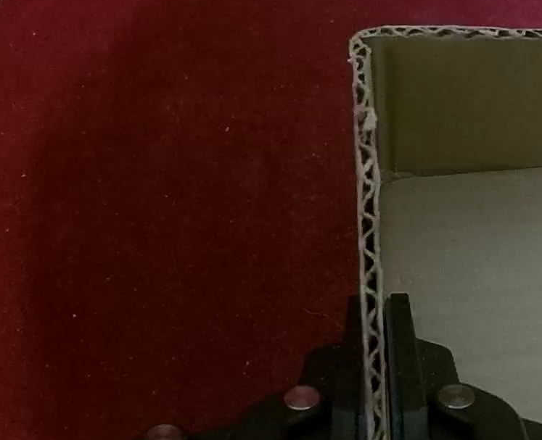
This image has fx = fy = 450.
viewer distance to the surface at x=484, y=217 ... 12.9 cm
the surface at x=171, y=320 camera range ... 14.2 cm
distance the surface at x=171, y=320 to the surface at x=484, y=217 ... 10.7 cm
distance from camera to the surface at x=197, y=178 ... 15.9 cm
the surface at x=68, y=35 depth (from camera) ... 21.8 cm
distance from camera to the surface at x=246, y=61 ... 17.6 cm
